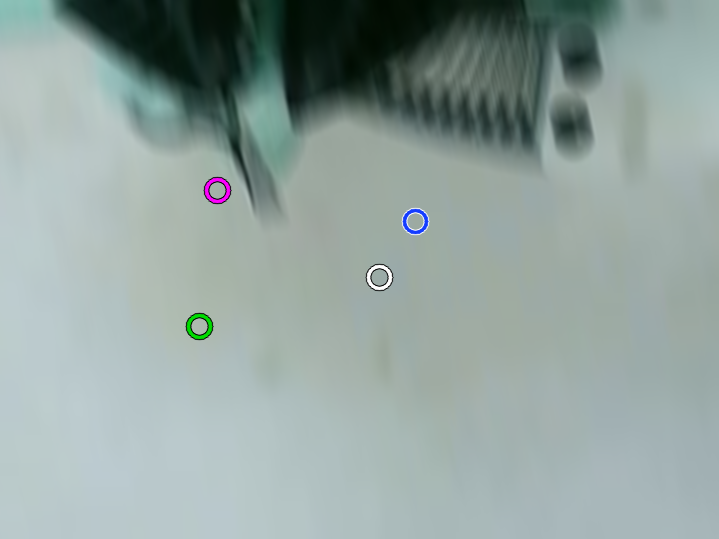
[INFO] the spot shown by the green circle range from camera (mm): 369
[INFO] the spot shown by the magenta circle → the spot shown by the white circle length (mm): 66
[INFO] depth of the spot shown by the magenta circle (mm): 353
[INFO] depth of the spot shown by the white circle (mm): 363
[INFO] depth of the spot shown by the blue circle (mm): 358
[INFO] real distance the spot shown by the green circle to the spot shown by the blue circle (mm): 88
